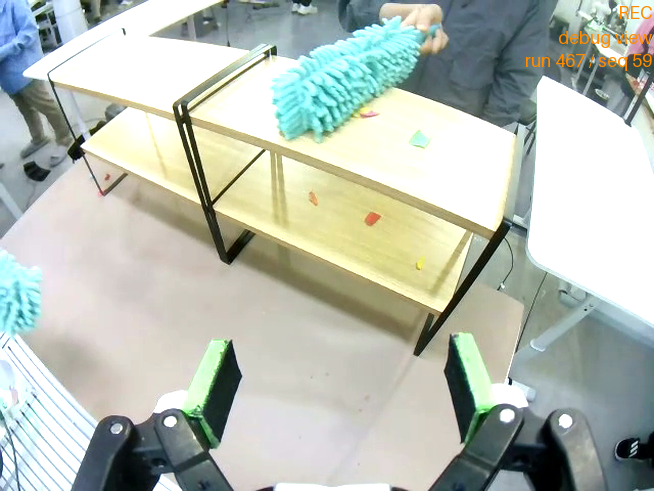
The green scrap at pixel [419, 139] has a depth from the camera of 419 millimeters.
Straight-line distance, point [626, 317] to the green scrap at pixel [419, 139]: 1908 millimeters.
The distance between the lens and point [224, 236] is 748 millimeters.
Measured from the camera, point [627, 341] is 1421 millimeters away.
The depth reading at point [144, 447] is 85 millimeters.
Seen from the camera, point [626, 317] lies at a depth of 1500 millimeters.
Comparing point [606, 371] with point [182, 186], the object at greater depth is point [606, 371].
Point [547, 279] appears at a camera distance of 1606 millimeters.
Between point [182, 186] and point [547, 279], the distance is 1689 millimeters.
